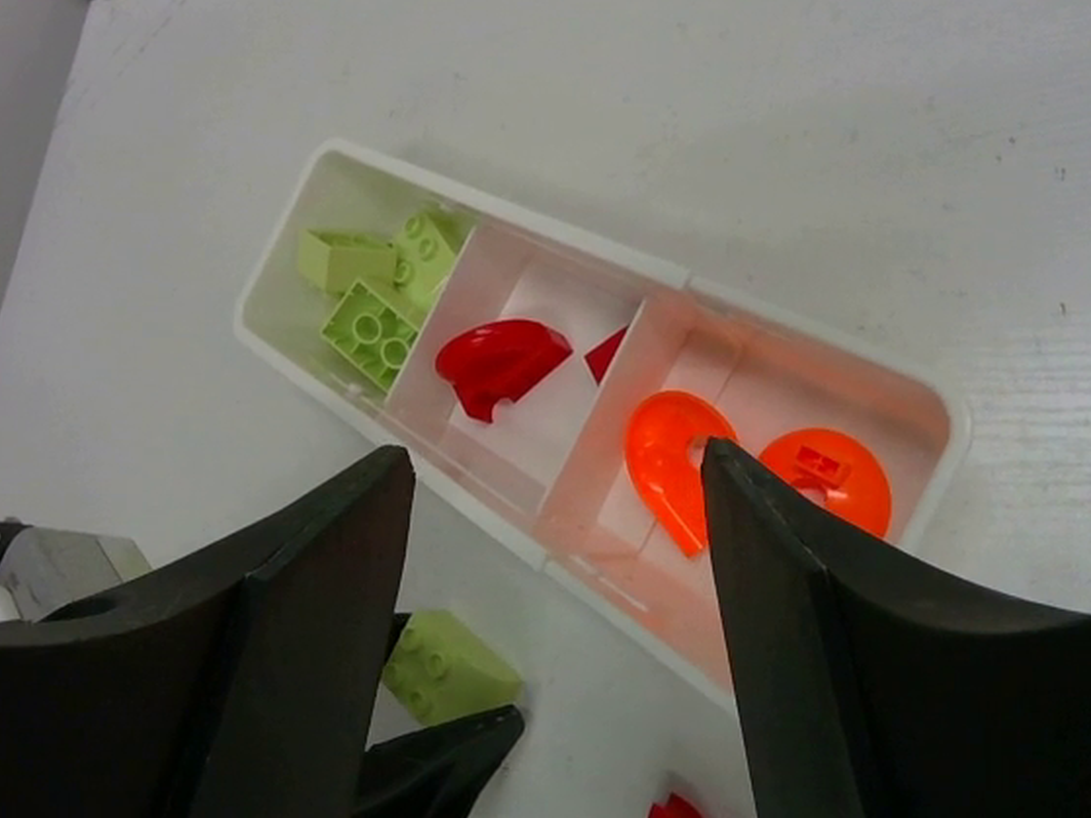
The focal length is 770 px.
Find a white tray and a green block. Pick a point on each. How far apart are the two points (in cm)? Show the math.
White tray: pixel (717, 348), depth ≈ 27.6 cm
Green block: pixel (444, 674), depth ≈ 28.3 cm
Difference across the image ≈ 15.6 cm
Depth difference = 28.3 - 27.6 = 0.7 cm
Total distance = √(difference across the image² + depth difference²) = √(15.6² + 0.7²) = 15.6 cm
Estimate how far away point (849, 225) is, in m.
0.269
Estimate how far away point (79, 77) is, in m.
0.657
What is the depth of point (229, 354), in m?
0.438
